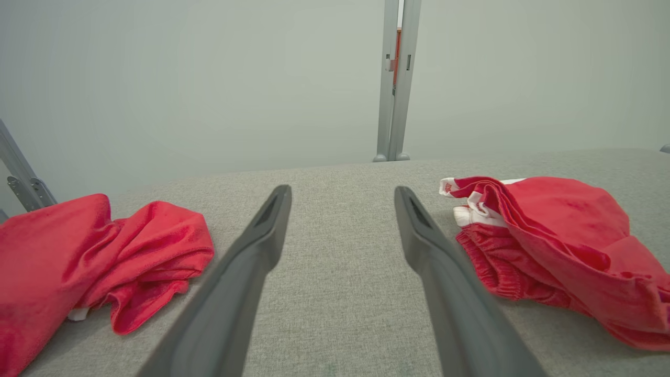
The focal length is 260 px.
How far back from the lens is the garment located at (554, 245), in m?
0.152 metres
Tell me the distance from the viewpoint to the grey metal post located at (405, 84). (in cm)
63.2 centimetres
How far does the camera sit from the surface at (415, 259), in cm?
8.4 centimetres
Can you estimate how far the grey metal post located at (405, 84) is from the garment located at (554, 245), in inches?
21.9 inches
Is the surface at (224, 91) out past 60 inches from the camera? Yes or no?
no
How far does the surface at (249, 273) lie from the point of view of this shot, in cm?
6.9 centimetres
